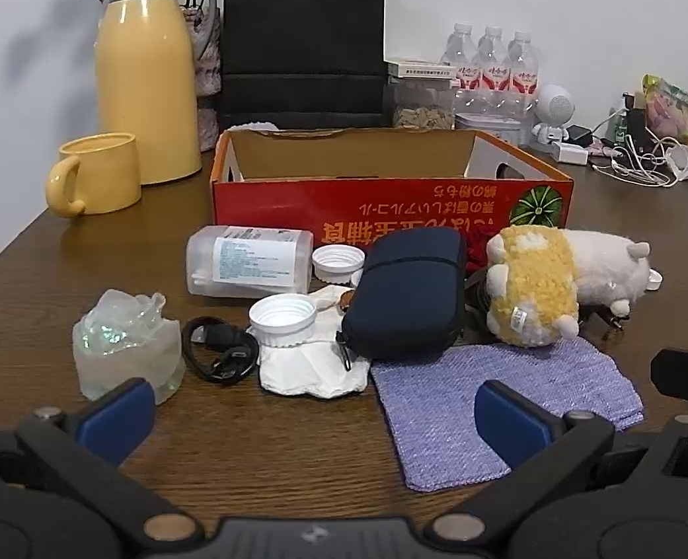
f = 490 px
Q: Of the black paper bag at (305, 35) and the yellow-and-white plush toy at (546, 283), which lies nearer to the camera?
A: The yellow-and-white plush toy.
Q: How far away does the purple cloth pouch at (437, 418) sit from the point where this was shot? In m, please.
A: 0.241m.
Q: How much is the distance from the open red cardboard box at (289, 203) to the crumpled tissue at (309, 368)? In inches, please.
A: 6.1in.
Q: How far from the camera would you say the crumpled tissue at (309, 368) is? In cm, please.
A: 27.1cm.
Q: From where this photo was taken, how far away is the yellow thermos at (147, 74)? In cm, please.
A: 53.0cm.
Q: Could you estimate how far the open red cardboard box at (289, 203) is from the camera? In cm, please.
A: 37.9cm.
